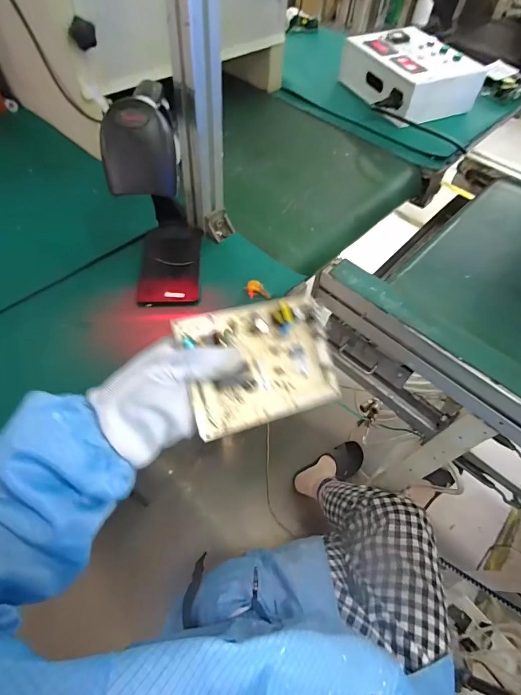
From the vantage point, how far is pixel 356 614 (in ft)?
1.510

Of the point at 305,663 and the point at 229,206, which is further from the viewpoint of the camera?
the point at 229,206

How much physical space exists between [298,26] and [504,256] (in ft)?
3.167

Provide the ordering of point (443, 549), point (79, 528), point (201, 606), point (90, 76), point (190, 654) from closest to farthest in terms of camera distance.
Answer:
1. point (190, 654)
2. point (79, 528)
3. point (201, 606)
4. point (90, 76)
5. point (443, 549)

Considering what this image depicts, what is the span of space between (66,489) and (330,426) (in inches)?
46.60

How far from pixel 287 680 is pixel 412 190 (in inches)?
29.16

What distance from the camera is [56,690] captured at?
0.171 meters

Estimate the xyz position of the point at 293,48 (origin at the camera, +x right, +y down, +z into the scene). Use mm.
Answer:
(90, -811, 971)

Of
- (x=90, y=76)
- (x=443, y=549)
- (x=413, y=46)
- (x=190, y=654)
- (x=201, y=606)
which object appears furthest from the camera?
(x=443, y=549)

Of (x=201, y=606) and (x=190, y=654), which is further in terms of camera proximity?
(x=201, y=606)

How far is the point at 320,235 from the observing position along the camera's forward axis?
0.562m

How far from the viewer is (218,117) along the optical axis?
0.438 m

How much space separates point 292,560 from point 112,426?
0.396m

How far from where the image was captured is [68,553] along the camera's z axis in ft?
0.840

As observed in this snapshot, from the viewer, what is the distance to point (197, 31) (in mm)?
361

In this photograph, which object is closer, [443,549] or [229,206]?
[229,206]

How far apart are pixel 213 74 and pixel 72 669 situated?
1.699ft

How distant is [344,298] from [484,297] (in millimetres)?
182

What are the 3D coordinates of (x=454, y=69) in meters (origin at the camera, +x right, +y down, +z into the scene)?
(0.394, -0.563, 0.725)

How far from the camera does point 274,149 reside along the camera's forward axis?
0.716 m

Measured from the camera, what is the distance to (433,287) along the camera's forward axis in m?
0.480

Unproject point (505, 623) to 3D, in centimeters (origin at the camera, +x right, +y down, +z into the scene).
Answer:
(61.9, 69.6, 90.4)

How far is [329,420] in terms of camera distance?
133.8 centimetres
